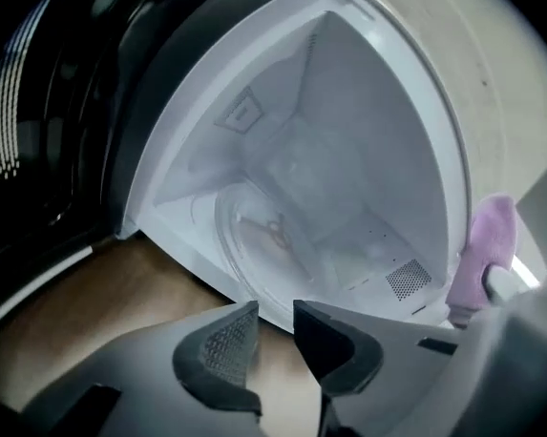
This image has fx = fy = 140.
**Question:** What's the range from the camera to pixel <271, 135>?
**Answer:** About 28.4 cm.

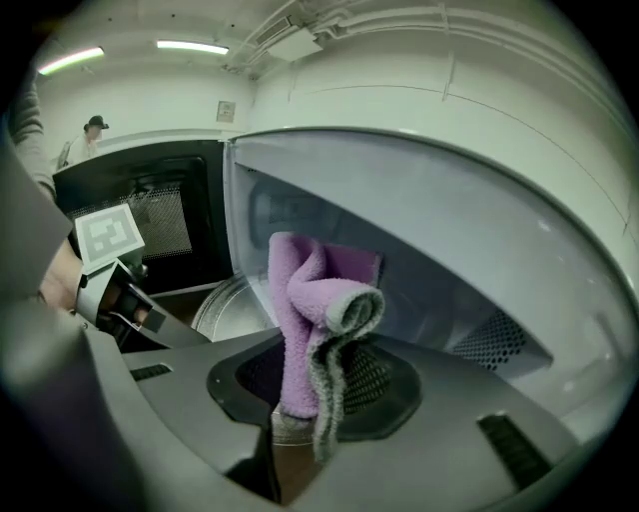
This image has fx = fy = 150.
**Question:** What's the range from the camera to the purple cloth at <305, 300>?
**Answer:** About 7.0 cm.

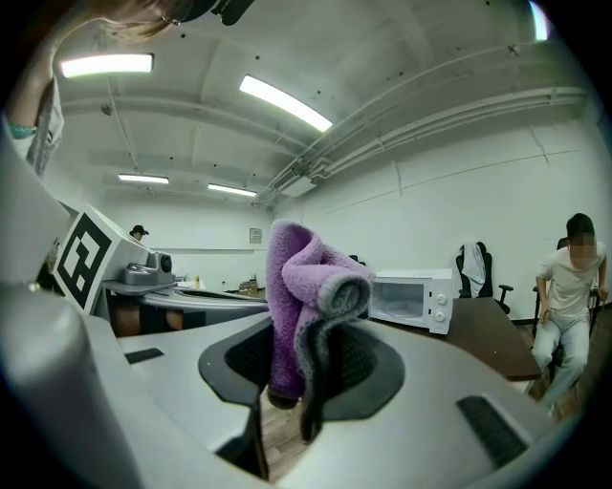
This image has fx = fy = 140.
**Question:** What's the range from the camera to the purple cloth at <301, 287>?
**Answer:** About 7.1 cm.

